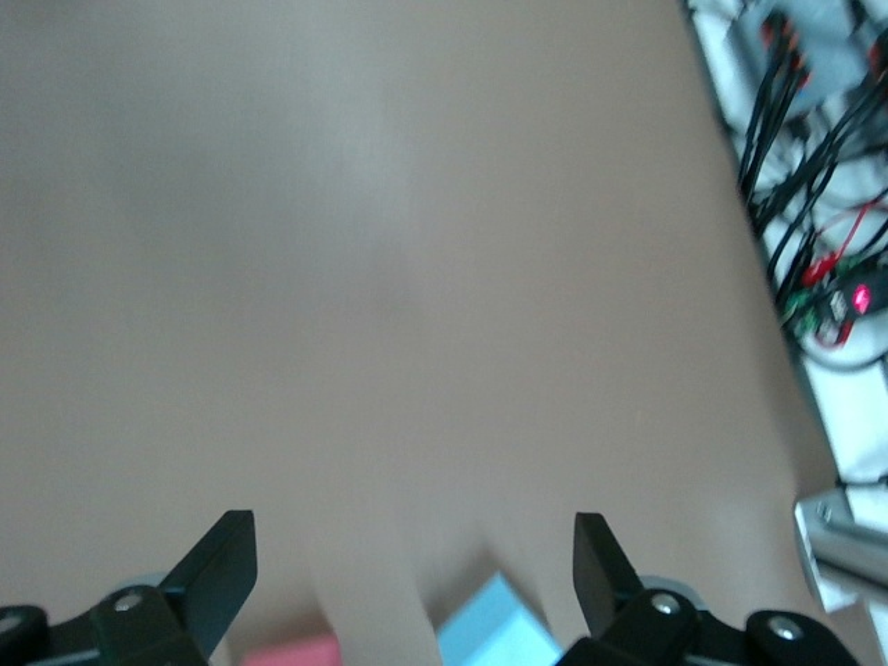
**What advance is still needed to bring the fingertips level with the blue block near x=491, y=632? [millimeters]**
151 mm along the approach axis.

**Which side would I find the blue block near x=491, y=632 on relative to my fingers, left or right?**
Looks like right.

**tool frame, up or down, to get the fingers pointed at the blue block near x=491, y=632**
It's down.

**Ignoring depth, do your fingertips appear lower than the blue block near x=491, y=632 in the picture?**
No.

